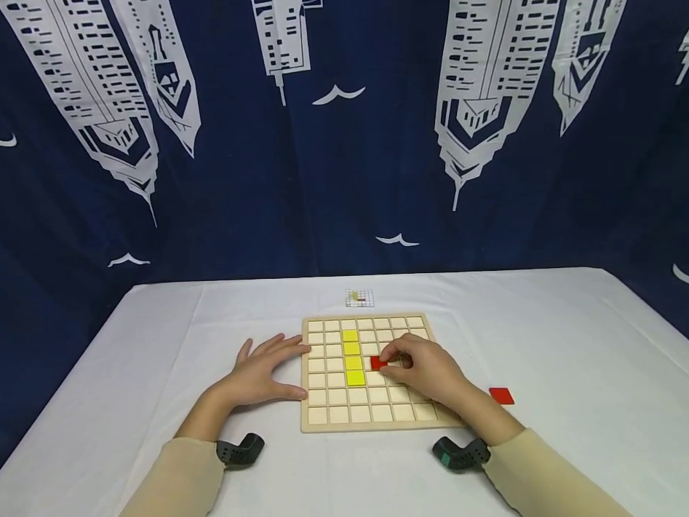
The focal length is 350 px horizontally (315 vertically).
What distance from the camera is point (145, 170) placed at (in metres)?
0.562

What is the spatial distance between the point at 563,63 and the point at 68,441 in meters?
0.860

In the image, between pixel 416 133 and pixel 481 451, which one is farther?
pixel 416 133

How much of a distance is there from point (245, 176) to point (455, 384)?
0.461 metres

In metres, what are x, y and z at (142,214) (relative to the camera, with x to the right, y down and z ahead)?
(-0.374, -0.091, 0.610)

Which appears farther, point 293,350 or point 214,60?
point 293,350

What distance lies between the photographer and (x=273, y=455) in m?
0.434

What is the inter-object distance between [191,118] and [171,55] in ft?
0.283

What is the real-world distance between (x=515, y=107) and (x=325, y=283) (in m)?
0.462

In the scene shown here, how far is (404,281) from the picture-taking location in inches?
28.69

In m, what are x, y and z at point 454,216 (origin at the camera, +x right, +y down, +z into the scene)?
(0.200, -0.086, 0.659)

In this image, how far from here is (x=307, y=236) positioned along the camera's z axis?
0.665 m

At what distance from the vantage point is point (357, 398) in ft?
1.644

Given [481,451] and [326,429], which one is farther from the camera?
[326,429]

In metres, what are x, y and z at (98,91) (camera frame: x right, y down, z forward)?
(-0.355, -0.268, 0.470)

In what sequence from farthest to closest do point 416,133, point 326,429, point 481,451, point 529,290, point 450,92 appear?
point 529,290 → point 416,133 → point 450,92 → point 326,429 → point 481,451

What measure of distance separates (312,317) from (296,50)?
1.539 feet

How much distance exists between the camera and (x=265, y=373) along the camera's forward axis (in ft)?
1.608

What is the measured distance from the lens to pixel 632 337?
603 millimetres

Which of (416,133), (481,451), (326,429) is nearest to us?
(481,451)

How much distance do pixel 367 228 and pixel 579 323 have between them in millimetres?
402

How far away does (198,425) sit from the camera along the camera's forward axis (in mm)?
404

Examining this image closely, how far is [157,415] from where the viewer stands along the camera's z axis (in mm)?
470
